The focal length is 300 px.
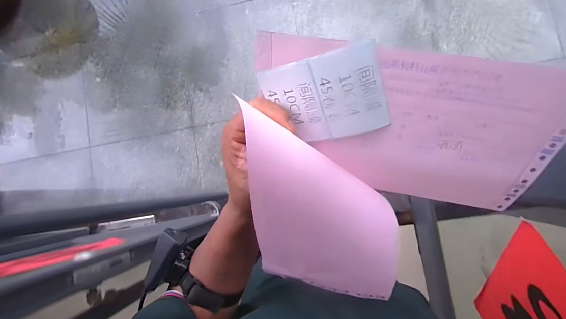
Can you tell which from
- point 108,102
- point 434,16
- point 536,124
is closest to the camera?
point 536,124

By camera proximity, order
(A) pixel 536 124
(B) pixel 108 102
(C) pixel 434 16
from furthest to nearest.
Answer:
(B) pixel 108 102
(C) pixel 434 16
(A) pixel 536 124

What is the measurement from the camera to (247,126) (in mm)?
217

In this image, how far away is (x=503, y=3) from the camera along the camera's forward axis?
136.7 centimetres

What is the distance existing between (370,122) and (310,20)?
1.398m

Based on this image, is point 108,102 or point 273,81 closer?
point 273,81

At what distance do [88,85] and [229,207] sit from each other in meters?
1.680

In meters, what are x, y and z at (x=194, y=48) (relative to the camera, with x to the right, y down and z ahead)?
(-0.463, -0.584, 1.563)

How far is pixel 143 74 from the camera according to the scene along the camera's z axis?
62.12 inches

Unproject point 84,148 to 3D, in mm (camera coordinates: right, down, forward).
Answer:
(-1061, -58, 1592)

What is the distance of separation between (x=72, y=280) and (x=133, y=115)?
4.165 ft

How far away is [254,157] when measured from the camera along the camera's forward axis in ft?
0.729

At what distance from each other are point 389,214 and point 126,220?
1597mm

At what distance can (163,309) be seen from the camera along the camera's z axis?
32.8 cm

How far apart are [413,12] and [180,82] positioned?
3.944ft

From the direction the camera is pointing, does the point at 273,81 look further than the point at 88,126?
No

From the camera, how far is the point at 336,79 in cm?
23.2

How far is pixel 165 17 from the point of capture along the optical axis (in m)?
1.622

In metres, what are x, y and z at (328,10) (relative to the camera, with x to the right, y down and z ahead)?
(0.226, -0.735, 1.466)

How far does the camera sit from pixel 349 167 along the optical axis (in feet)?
0.934

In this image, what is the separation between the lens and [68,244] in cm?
132.3

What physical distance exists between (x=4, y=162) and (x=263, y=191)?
2.004 meters

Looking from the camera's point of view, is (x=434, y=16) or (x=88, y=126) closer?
(x=434, y=16)
